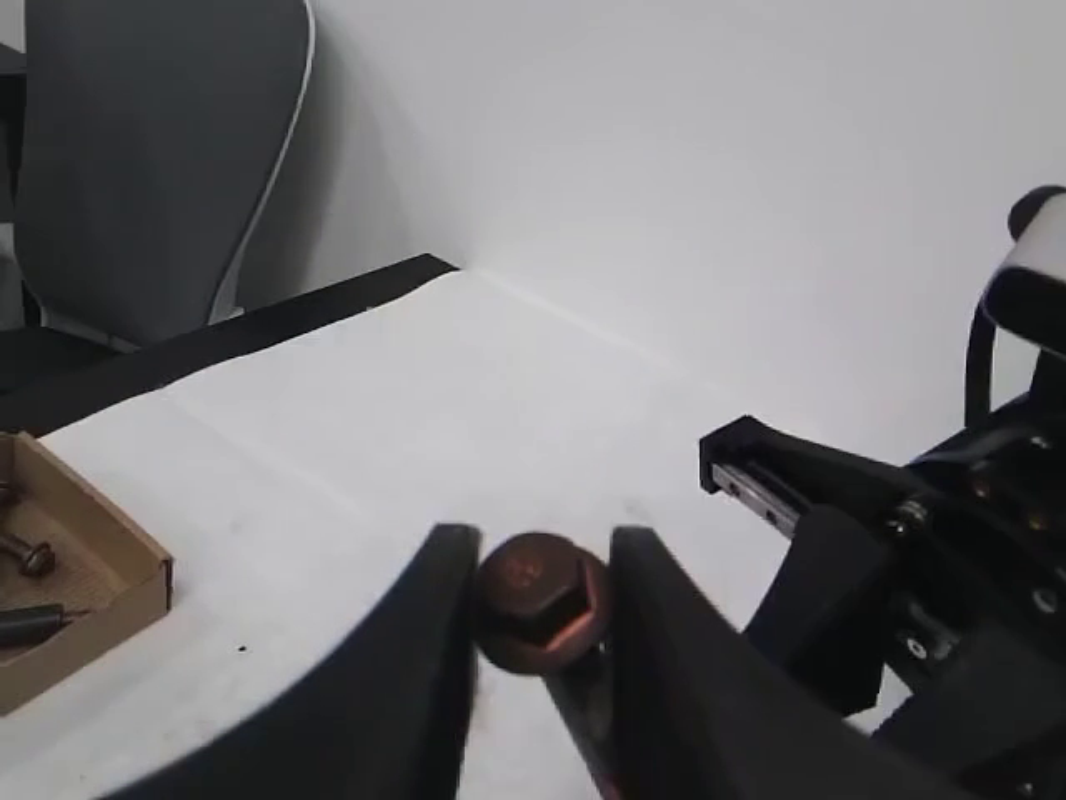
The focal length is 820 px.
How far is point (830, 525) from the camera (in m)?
0.19
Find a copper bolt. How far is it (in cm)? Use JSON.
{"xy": [537, 594], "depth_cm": 10.5}
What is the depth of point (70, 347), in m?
1.20
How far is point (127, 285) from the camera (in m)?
1.07
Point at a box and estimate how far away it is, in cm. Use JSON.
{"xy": [100, 552], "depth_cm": 48.9}
